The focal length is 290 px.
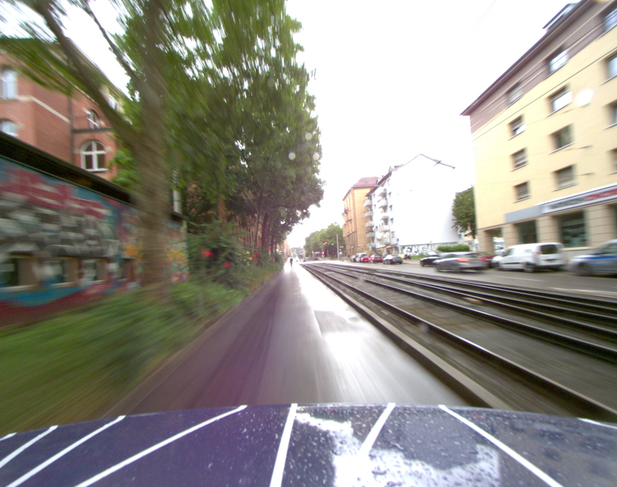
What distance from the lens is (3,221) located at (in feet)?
20.7

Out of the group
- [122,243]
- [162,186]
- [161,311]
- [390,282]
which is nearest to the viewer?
[161,311]

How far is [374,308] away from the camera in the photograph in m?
8.66

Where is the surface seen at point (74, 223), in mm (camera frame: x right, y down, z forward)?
(-7149, -605, 8476)

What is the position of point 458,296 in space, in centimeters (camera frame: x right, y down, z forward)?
(493, 178, 974)

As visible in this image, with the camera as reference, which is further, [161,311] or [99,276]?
[99,276]

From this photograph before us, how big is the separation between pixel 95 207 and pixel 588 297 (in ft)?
50.3

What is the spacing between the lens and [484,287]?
10.9 metres

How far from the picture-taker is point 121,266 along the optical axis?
1124 centimetres

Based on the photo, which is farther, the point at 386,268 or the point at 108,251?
the point at 386,268

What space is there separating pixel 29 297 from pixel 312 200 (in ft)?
74.2

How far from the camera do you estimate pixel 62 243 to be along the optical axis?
26.0 ft

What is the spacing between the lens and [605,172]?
61.5 feet

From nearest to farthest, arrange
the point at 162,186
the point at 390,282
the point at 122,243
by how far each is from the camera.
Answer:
the point at 162,186
the point at 122,243
the point at 390,282

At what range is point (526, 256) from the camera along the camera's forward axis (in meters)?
18.4

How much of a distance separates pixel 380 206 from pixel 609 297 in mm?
59919

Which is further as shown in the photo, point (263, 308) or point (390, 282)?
point (390, 282)

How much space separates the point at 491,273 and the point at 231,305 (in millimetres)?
16157

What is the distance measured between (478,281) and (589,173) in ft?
44.8

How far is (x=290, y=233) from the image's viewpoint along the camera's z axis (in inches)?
2383

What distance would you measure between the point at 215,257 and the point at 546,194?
81.9 ft

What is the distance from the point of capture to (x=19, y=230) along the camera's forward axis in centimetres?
665

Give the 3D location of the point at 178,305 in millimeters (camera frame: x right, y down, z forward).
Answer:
(-2803, 1329, 5962)
